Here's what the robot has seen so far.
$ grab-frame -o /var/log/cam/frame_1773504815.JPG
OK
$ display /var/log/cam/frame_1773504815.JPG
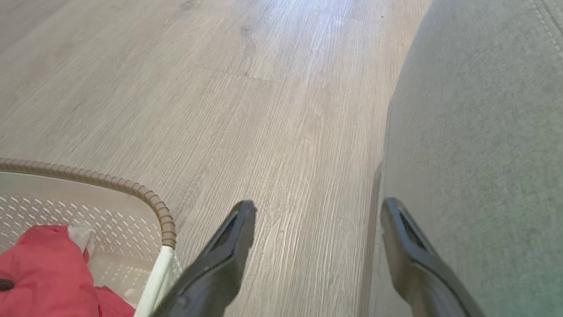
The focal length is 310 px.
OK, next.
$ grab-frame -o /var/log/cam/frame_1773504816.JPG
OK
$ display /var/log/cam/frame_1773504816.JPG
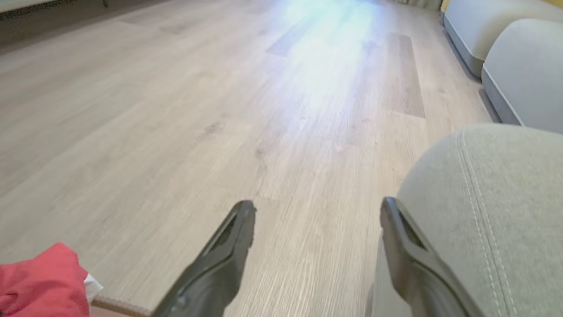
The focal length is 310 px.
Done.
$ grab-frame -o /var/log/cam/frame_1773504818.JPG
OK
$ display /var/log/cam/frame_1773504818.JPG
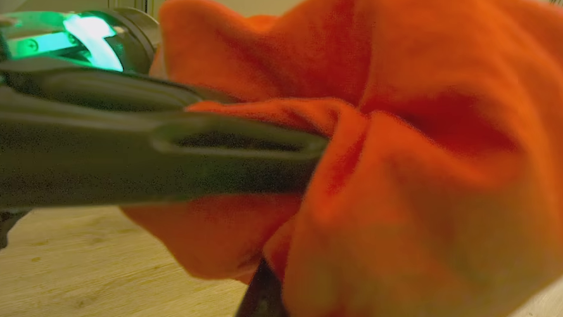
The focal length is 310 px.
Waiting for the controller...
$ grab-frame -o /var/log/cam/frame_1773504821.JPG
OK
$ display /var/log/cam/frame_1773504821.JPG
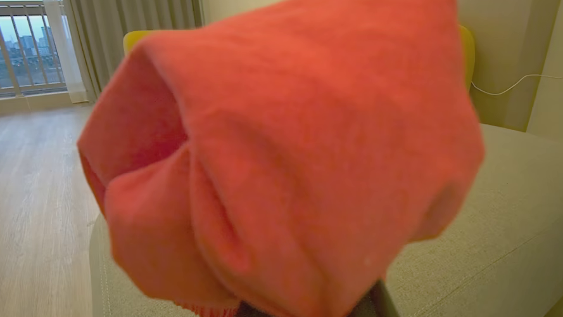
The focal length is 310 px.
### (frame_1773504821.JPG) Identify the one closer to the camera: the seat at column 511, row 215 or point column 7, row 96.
the seat at column 511, row 215

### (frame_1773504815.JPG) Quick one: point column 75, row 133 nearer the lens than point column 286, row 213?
no

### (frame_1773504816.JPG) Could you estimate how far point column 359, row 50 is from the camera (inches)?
64.8 inches

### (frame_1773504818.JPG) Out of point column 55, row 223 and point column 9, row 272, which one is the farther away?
point column 55, row 223

